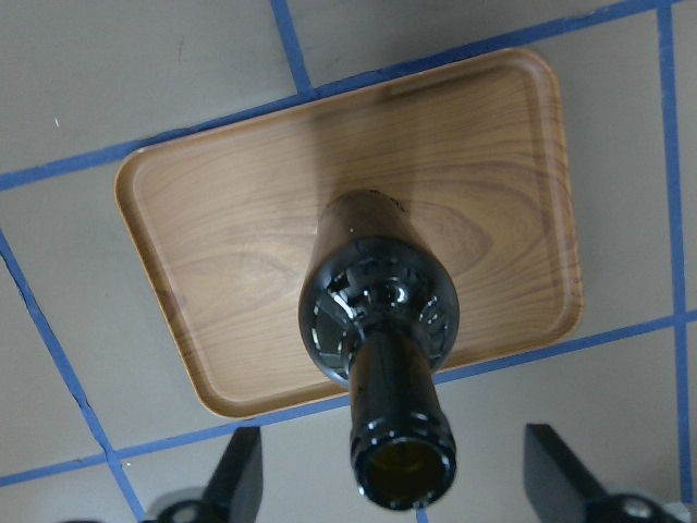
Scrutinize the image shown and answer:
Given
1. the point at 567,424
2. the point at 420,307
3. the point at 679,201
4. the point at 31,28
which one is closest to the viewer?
the point at 420,307

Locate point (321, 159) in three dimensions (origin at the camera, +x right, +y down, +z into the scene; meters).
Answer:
(-0.021, -0.073, 0.355)

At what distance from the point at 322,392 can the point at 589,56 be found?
31.6 centimetres

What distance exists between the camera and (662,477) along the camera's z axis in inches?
18.10

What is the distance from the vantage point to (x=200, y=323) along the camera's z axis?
1.282ft

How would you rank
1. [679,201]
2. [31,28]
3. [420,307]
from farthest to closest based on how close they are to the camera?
[679,201]
[31,28]
[420,307]

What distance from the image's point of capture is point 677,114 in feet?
1.16

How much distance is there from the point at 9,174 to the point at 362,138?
9.73 inches

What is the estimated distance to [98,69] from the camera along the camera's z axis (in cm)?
33.1

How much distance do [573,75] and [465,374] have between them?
0.24m

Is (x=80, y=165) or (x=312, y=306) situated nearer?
(x=312, y=306)

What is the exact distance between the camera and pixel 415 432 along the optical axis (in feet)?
0.45

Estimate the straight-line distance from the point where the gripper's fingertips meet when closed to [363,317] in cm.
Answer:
5.1

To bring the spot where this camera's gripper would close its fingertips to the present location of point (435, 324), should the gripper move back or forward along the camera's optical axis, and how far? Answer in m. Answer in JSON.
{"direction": "forward", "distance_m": 0.046}

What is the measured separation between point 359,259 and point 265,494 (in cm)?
32.7

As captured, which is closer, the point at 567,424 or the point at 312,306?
the point at 312,306

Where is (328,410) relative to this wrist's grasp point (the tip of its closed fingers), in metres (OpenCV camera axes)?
(-0.032, 0.065, 0.262)

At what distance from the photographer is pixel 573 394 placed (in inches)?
16.80

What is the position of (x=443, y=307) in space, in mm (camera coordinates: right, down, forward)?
(39, 19, 211)

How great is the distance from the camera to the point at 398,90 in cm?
34.1

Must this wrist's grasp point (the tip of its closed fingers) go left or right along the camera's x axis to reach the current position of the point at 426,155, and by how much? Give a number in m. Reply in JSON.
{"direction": "right", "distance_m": 0.040}

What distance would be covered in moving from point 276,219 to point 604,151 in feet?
0.79

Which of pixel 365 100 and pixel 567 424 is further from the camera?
pixel 567 424

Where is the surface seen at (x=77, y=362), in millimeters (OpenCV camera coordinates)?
(-216, 78, 399)

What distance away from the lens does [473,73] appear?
33.9 centimetres

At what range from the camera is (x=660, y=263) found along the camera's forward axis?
0.39 meters

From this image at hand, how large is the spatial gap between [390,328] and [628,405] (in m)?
0.35
